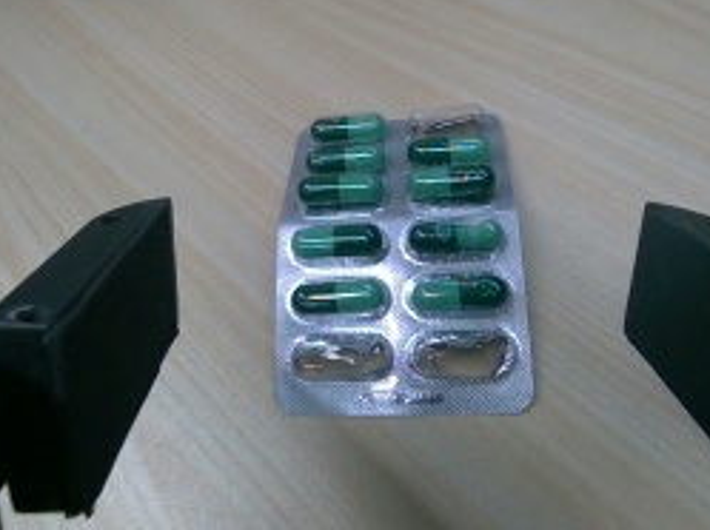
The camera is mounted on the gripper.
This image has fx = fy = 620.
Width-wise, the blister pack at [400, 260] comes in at 57 millimetres.
